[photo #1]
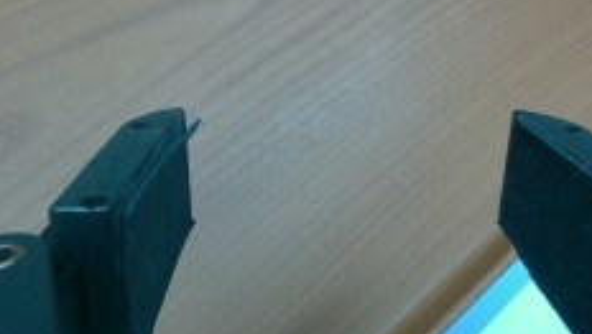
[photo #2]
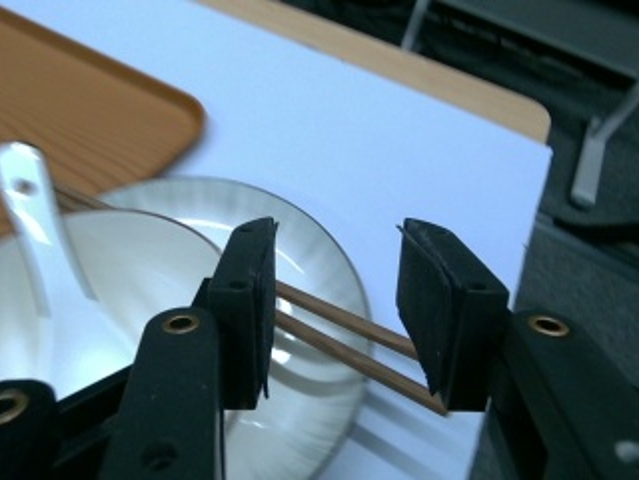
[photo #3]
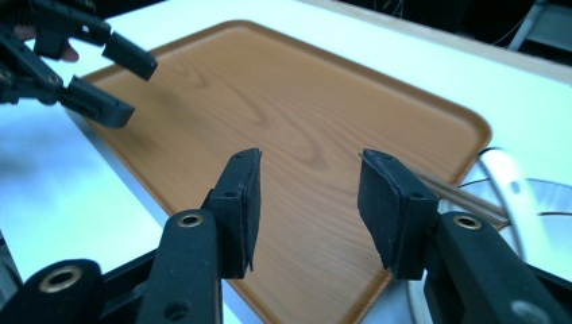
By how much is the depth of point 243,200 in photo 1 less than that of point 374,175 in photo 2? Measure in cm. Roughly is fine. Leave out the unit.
15
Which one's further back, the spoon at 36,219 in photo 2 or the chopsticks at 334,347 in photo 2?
chopsticks
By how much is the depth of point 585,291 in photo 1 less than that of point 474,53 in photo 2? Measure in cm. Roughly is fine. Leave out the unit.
160
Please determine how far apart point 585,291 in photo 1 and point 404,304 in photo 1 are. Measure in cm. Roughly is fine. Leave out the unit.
8
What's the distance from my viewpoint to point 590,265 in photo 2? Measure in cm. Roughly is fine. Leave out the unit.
115
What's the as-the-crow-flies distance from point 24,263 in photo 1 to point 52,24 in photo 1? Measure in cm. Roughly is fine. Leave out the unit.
14
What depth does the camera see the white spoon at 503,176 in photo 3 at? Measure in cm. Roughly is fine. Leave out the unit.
13
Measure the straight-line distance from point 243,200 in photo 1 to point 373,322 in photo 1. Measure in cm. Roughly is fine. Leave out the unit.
5
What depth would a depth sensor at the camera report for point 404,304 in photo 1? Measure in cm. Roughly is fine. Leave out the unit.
16
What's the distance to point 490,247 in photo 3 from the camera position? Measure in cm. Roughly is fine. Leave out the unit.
6
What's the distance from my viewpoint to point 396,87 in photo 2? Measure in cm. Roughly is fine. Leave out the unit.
39
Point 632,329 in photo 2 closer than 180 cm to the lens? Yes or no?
Yes
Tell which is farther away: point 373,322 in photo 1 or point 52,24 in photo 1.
point 52,24 in photo 1
